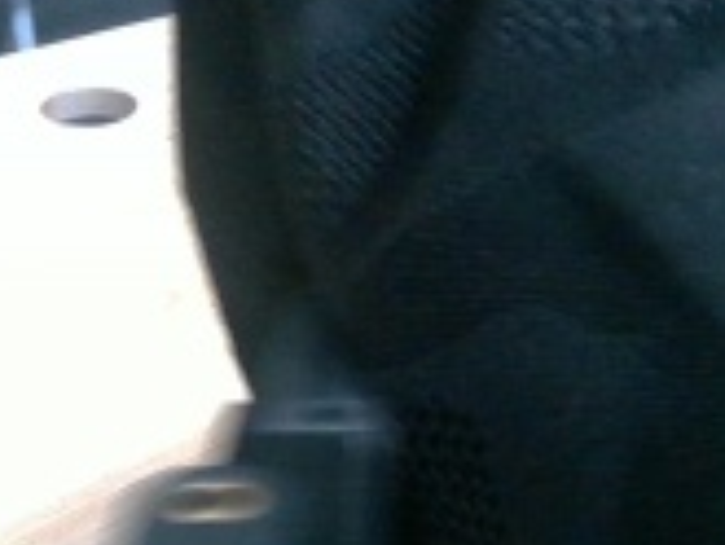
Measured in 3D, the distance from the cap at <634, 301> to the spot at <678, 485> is 15 mm.
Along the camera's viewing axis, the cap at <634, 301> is 74 mm out.
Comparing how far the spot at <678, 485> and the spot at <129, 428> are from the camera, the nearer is the spot at <678, 485>.
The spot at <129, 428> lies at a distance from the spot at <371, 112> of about 251 mm.
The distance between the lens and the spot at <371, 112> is 86 mm.
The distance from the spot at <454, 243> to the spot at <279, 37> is 26 mm.
